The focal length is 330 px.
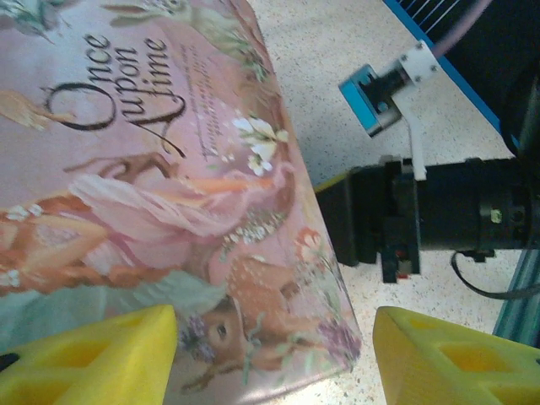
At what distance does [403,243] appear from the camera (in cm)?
17.9

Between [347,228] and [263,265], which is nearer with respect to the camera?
[263,265]

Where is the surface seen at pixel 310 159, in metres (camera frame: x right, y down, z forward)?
(0.038, -0.040, 0.312)

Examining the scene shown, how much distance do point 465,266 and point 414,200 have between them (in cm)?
22.8

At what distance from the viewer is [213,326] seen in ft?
0.399

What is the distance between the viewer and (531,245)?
17.7cm

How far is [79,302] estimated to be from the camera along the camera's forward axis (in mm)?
110

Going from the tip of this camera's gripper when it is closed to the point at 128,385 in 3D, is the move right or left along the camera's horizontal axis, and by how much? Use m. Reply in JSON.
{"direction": "left", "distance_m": 0.030}

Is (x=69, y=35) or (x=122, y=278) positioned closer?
(x=122, y=278)

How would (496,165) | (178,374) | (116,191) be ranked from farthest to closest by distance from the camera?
(496,165)
(116,191)
(178,374)

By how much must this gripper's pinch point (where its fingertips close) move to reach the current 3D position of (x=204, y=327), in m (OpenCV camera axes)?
(-0.025, 0.012, 0.027)

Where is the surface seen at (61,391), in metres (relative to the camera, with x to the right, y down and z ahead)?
(-0.039, 0.035, 0.060)

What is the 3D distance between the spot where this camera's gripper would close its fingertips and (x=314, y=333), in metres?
0.052

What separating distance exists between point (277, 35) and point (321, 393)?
355 millimetres

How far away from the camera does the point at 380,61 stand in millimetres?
454

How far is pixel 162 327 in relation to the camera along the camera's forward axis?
0.084 metres

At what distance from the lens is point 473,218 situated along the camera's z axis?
0.183 metres

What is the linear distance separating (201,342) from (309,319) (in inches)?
1.83

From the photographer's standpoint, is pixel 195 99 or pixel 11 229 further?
pixel 195 99

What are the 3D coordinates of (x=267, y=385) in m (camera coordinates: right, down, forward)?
(-0.001, 0.068, 0.121)

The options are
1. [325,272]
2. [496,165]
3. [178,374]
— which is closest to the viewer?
[178,374]

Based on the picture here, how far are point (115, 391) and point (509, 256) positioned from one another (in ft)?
1.500

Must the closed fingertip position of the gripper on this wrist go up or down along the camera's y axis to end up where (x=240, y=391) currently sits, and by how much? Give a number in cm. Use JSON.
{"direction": "down", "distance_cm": 3.4}

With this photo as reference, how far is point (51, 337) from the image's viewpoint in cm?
7.2

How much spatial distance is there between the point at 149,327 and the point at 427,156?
15.91 inches

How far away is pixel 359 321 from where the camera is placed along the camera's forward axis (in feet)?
0.851

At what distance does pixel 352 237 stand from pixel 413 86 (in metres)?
0.094
